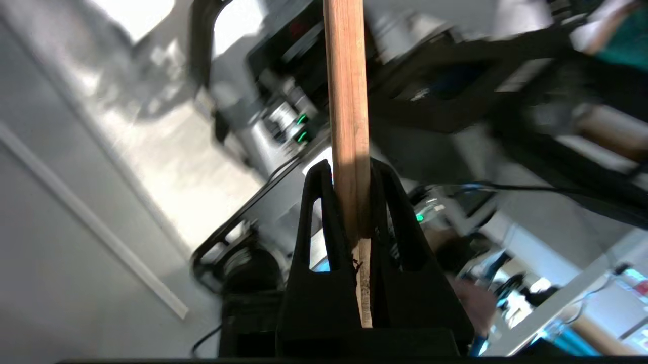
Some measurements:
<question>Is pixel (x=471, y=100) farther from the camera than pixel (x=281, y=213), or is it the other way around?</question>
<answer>pixel (x=281, y=213)</answer>
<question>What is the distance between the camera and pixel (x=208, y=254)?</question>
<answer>about 46.4 centimetres</answer>
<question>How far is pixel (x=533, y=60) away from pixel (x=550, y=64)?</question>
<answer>about 1.4 centimetres</answer>
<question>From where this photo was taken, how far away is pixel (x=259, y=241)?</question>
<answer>about 47.3 centimetres</answer>
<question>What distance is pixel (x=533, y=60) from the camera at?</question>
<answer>about 28.6 centimetres</answer>
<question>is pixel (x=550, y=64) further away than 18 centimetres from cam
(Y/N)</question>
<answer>Y</answer>
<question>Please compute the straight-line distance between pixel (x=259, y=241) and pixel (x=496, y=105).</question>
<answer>about 34.2 centimetres</answer>
